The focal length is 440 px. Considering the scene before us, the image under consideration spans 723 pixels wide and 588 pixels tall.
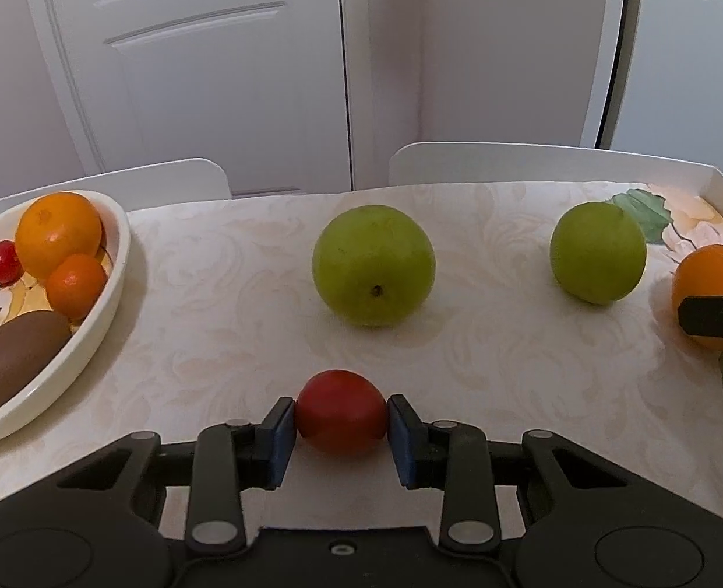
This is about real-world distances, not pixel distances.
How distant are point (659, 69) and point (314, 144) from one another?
98.6 centimetres

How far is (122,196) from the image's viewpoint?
10.30 inches

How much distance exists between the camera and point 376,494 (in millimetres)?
147

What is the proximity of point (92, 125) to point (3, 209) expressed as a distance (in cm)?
100.6

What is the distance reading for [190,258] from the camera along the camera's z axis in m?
0.240

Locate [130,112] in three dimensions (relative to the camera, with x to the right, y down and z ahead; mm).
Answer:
(-635, -513, 1014)

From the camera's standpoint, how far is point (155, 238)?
0.836ft

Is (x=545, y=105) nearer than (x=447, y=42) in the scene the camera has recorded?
Yes

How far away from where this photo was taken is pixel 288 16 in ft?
2.909

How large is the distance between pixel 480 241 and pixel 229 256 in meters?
0.144

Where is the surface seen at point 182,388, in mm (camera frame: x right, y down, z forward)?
(-80, 42, 180)

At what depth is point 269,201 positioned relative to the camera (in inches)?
10.66

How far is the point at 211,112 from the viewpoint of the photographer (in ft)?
3.456

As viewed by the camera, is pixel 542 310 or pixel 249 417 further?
pixel 542 310

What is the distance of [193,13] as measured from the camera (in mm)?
850

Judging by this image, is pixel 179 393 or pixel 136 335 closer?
pixel 179 393

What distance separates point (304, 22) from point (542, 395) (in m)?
1.034

